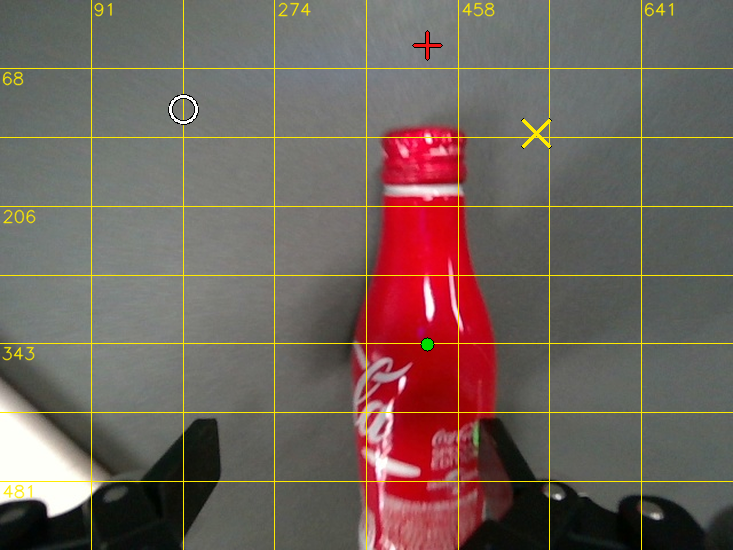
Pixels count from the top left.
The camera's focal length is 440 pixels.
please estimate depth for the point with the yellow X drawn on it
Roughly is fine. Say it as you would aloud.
One hundred seventy millimetres
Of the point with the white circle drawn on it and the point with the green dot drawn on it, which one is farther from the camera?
The point with the white circle drawn on it
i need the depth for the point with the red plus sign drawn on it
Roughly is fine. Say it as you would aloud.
One hundred sixty-four millimetres
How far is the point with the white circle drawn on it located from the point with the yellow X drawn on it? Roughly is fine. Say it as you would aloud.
One hundred thirty-six millimetres
